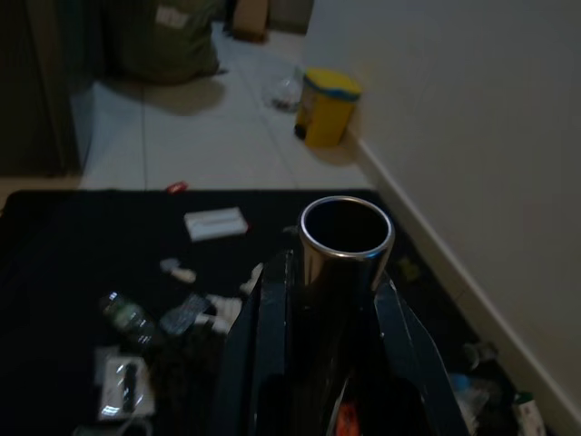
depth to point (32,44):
75 cm
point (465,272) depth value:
96 cm
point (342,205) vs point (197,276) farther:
point (197,276)
